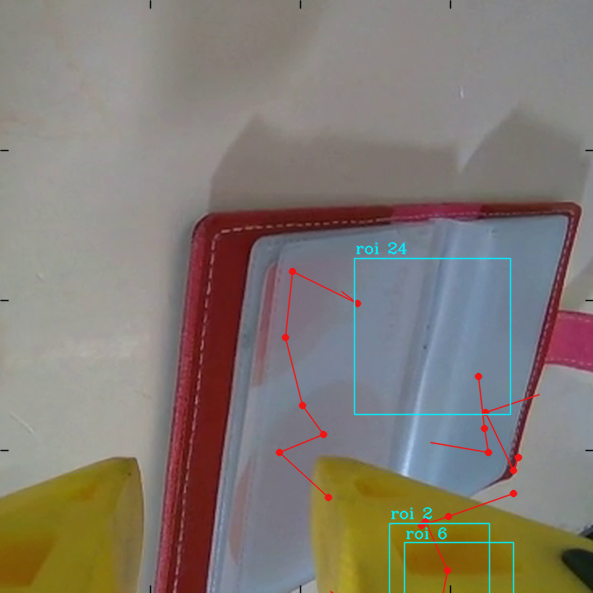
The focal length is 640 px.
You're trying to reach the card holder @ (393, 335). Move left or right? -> right
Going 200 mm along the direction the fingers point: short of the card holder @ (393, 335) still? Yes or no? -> no
